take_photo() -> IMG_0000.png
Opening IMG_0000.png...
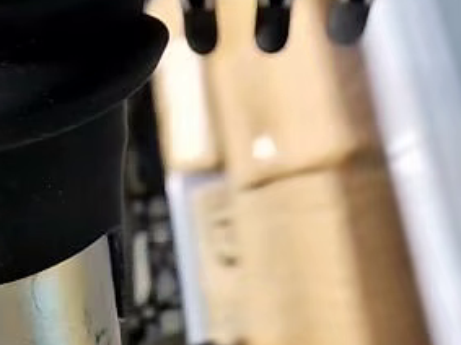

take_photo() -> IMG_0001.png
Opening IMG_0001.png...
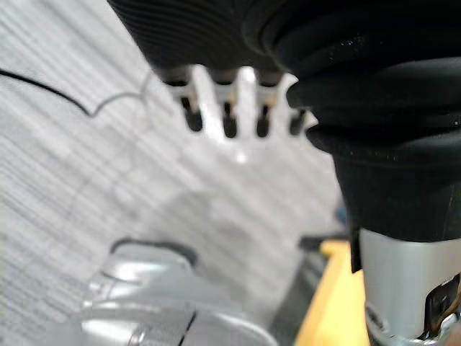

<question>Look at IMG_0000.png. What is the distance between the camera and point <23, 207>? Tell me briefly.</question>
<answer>Estimated at 0.068 m.</answer>
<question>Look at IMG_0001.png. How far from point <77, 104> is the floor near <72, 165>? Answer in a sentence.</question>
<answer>The distance is about 0.144 m.</answer>
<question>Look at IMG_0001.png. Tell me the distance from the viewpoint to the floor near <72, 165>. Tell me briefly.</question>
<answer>0.476 m, roughly.</answer>
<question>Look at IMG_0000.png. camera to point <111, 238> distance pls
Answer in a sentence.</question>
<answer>Point <111, 238> sits about 0.088 m away.</answer>
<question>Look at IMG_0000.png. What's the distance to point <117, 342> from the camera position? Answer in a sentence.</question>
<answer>I'd say 0.107 m.</answer>
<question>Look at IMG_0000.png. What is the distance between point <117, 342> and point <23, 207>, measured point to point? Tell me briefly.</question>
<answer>About 0.049 m apart.</answer>
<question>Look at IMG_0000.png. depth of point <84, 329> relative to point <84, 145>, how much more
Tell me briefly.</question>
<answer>Roughly 0.025 m farther from the camera.</answer>
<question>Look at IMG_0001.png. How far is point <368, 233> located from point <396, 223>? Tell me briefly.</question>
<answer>Roughly 0.011 m.</answer>
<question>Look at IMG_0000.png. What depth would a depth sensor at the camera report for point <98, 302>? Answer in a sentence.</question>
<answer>The camera is 0.093 m from point <98, 302>.</answer>
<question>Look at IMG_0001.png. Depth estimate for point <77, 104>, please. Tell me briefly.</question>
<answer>About 0.501 m.</answer>
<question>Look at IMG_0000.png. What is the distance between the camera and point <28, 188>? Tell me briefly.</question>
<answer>0.066 m or so.</answer>
